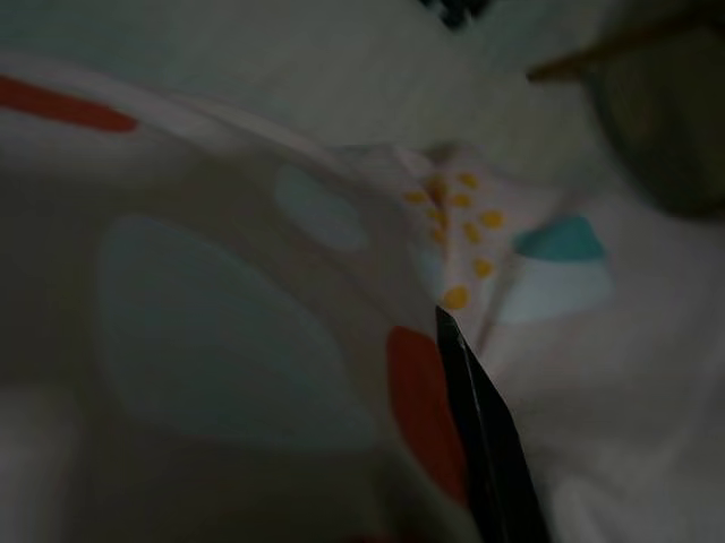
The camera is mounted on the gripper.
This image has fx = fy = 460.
* **farther one between point 684,113 and point 455,447:** point 684,113
* **estimated depth of point 78,329 (cm):** 7.4
* **range point 684,113 to point 344,474 (cm):** 113.2
